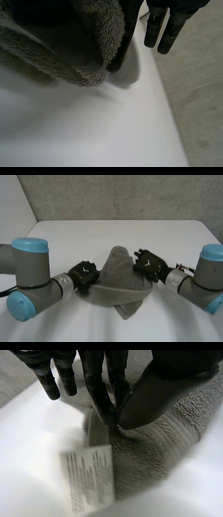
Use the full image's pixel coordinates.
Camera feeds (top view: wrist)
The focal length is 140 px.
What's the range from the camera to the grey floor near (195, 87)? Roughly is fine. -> 0.57 m, roughly.
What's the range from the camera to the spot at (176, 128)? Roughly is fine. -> The camera is 0.56 m from the spot at (176, 128).
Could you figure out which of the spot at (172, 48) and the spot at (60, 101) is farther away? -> The spot at (172, 48).
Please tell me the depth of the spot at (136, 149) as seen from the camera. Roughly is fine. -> That's 0.26 m.
